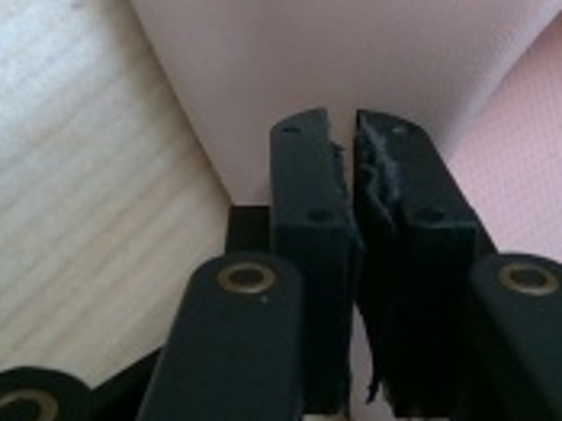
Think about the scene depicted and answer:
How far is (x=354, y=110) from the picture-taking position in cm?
10.1

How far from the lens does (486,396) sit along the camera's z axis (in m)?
0.074

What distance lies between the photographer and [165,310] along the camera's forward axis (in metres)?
0.134

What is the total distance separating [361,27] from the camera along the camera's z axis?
0.313 feet

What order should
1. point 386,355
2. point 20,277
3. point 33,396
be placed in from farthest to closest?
point 20,277 → point 386,355 → point 33,396

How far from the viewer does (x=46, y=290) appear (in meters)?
0.126

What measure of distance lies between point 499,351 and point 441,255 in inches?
0.54

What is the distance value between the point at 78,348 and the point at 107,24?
0.208ft

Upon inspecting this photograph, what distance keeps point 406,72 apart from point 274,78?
0.023 m

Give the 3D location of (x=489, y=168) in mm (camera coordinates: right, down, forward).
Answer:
(50, -10, 167)

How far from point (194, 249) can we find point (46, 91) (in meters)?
0.042

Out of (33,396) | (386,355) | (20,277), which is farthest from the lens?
(20,277)

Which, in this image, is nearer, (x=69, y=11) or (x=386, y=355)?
(x=386, y=355)

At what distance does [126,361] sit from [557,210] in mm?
109

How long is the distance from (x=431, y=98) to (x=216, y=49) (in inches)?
1.71

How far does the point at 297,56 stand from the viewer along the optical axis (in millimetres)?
103

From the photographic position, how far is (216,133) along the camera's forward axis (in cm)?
13.6

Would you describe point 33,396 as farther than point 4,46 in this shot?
No

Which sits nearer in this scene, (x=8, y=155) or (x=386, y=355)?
(x=386, y=355)

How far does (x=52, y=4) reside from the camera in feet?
0.441

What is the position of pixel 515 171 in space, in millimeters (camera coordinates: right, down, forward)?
(57, -10, 170)

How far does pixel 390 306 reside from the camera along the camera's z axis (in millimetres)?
81

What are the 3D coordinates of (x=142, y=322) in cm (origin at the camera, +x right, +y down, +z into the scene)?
(-2.6, 2.1, 13.2)
